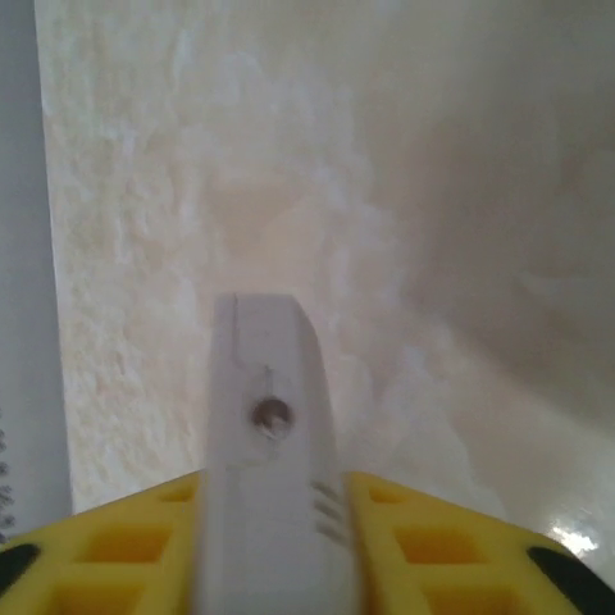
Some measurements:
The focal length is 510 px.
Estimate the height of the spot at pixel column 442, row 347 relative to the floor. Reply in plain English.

It's 0.000 m up.

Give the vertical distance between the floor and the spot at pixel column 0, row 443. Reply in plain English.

It's 0.038 m up.

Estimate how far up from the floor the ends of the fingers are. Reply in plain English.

The tips are 0.051 m up.

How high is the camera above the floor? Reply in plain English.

It's 0.104 m up.

